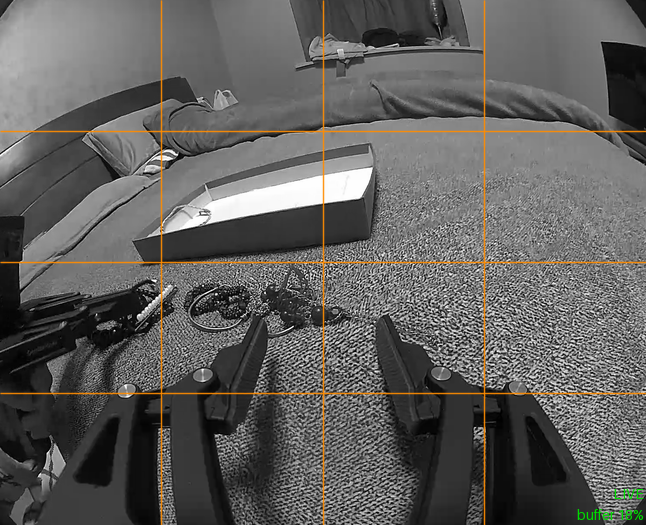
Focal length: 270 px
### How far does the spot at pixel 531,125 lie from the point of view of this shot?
Roughly 430 millimetres.

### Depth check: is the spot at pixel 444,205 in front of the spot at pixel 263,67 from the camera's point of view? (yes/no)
Yes.

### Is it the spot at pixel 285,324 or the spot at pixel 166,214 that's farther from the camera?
The spot at pixel 166,214.

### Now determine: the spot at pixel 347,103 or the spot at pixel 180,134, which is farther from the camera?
The spot at pixel 180,134.

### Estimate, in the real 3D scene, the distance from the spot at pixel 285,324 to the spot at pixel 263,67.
Roughly 2593 millimetres.

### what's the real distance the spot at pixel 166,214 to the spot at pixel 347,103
Roughly 619 millimetres.

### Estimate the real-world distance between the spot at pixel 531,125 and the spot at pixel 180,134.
Roughly 1309 millimetres.

